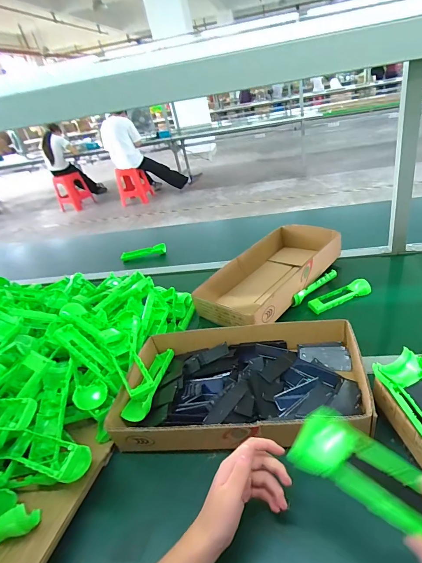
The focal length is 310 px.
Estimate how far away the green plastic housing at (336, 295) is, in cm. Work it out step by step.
Edge pixels: (309, 308), (370, 284)
Physical span ≈ 16.7 cm
Span in pixels = √((370 - 309)² + (308 - 284)²) = 66 px
Depth = focal length · physical span / span in pixels = 310 · 16.7 / 66 = 78.4 cm
